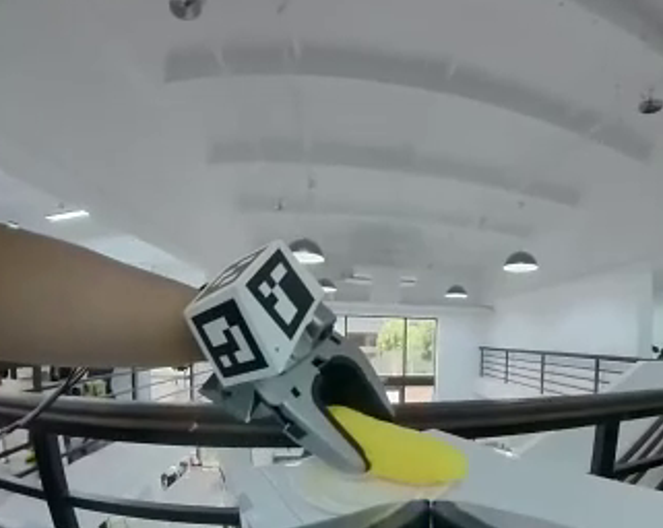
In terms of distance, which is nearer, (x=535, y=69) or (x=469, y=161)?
(x=535, y=69)

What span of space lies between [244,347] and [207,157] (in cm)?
497.9

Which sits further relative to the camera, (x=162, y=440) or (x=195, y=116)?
(x=195, y=116)

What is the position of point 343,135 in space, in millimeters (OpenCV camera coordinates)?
(101, -1624, 4057)

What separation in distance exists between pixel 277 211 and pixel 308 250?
1.763 m

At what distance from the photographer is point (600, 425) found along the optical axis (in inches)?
20.06

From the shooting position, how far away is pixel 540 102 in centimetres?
278.8

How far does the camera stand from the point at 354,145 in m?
4.236

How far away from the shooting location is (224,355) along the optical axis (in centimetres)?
23.0

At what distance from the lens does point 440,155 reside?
4.118m

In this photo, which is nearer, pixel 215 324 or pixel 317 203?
pixel 215 324

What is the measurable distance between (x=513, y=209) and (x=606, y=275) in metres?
1.913

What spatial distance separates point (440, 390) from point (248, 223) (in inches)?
204.02

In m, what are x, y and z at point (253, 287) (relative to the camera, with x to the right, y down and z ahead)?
(-0.053, 0.015, 0.220)

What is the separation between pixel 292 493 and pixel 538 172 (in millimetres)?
4958

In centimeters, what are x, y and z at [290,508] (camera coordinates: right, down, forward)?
(-5.3, 21.6, 24.0)

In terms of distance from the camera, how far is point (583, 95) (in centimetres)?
247.1

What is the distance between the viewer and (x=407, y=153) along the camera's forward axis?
4.230 meters

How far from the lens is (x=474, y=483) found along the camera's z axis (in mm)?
234

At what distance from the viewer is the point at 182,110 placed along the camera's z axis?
3.719 meters

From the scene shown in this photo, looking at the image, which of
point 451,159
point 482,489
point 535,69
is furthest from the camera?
point 451,159

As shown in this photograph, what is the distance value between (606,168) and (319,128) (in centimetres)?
382.7

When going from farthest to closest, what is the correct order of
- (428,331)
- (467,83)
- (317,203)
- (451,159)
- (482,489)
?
(428,331), (317,203), (451,159), (467,83), (482,489)
